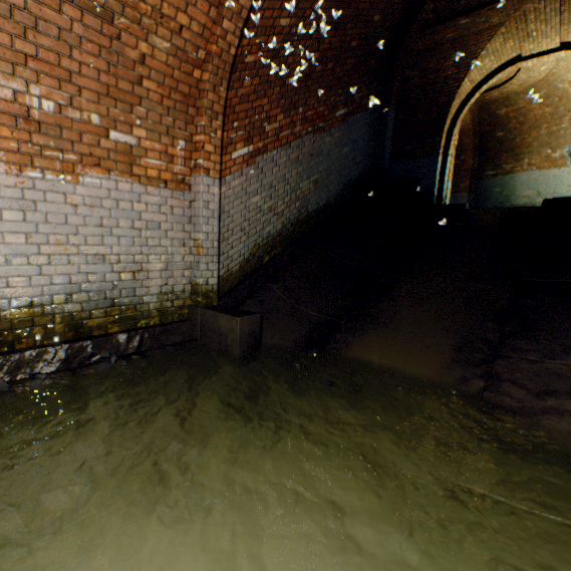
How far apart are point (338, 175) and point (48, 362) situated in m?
5.62

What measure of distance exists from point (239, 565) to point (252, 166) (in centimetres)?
436

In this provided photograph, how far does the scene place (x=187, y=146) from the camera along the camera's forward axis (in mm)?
3739

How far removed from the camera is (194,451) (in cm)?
248

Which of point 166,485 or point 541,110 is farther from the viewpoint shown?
point 541,110

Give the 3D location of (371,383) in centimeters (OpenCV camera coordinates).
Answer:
(87, 101, 328)

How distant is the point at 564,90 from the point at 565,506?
1418 centimetres

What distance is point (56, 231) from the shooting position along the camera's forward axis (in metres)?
2.85

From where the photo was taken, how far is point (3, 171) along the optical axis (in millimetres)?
2522

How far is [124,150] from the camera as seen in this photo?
322 cm

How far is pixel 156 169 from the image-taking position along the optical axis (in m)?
3.50

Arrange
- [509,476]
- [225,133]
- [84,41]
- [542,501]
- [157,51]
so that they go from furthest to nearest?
[225,133], [157,51], [84,41], [509,476], [542,501]

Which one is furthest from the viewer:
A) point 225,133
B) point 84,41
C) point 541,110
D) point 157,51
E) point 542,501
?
point 541,110

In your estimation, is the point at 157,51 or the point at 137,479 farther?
the point at 157,51

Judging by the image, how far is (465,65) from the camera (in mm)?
9717

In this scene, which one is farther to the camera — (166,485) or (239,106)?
(239,106)

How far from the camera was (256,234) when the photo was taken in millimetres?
4854

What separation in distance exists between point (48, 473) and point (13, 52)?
10.2 ft

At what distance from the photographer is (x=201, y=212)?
3782 mm

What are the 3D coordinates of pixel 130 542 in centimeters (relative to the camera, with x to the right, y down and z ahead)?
(-89, 147, 174)

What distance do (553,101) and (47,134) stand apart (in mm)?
15308

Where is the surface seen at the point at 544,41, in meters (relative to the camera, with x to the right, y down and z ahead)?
(6.85, -6.46, 9.08)

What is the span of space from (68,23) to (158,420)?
3388 mm
